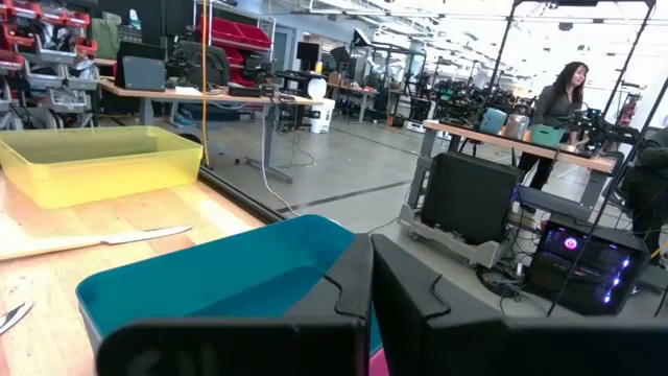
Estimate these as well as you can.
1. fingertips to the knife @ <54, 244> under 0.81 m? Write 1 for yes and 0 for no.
1
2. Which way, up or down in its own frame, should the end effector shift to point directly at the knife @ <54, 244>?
down
